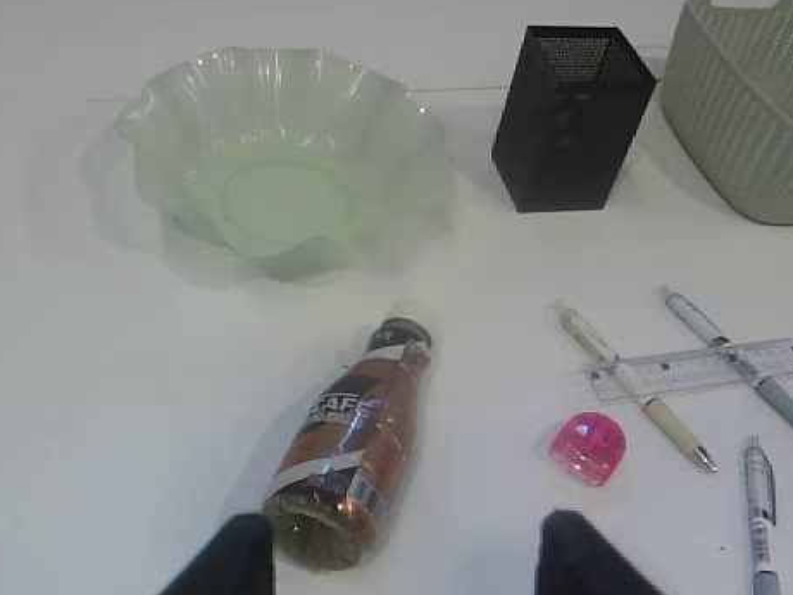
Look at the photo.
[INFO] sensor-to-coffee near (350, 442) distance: 40.6 centimetres.
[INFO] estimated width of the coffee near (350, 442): 5.9 centimetres.
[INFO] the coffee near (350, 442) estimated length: 14.9 centimetres.
